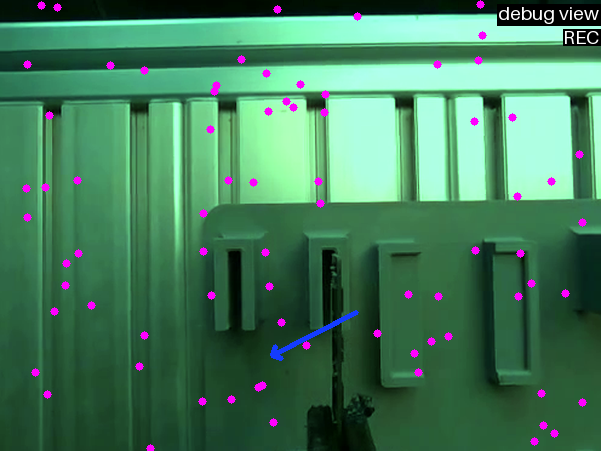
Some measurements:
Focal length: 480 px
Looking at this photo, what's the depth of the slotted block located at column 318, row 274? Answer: 18.9 cm
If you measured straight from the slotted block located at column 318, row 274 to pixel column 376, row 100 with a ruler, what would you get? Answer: 8.3 cm
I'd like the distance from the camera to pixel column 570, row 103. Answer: 21.5 cm
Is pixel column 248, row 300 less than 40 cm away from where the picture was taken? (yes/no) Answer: Yes
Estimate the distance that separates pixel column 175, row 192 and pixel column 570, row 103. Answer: 18.2 cm
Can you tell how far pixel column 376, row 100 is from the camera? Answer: 21.4 cm
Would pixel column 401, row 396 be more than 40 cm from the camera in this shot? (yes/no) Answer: No
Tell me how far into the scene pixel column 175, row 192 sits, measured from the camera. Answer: 21.3 cm
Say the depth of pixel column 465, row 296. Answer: 20.5 cm
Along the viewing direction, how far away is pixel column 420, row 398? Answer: 20.5 cm
